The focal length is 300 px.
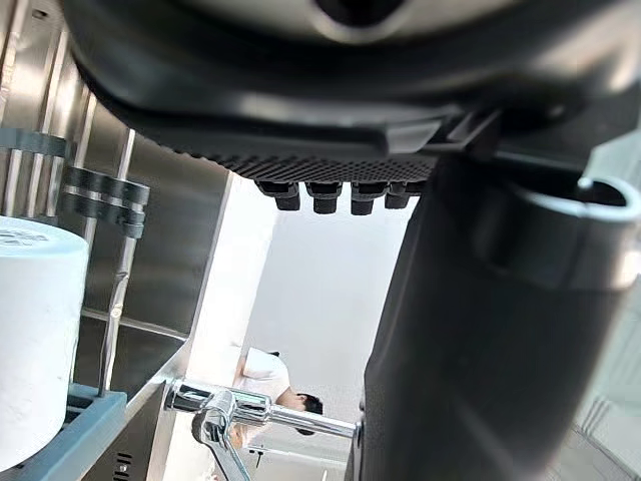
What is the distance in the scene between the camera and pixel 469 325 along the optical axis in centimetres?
5.1

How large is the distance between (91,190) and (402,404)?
273mm

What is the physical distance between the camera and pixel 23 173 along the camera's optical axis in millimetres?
187

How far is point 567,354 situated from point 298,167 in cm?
6.2

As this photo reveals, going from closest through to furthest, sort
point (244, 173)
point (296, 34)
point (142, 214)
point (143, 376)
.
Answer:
point (296, 34) < point (244, 173) < point (142, 214) < point (143, 376)

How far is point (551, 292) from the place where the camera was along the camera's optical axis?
46 mm

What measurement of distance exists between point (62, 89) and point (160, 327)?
33.3 cm

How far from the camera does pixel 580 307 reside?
0.046 metres

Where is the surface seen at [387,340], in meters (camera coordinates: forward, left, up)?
(0.064, -0.011, -0.018)

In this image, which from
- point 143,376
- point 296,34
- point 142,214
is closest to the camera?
point 296,34

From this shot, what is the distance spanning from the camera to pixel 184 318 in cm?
44.9

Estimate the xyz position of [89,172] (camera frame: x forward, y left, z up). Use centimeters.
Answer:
(22.6, 18.7, 6.4)

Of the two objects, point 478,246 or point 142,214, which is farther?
point 142,214

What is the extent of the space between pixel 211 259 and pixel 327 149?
1.559ft

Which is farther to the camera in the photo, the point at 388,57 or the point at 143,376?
the point at 143,376

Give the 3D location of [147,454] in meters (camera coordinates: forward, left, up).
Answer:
(0.413, 0.261, -0.274)

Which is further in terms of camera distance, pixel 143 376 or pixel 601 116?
pixel 143 376

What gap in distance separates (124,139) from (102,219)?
7.0cm

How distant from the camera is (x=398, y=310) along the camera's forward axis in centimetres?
6.1

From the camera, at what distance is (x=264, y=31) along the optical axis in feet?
0.124

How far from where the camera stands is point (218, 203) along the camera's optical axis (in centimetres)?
43.1

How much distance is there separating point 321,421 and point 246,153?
0.490 meters

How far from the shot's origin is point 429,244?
0.055m
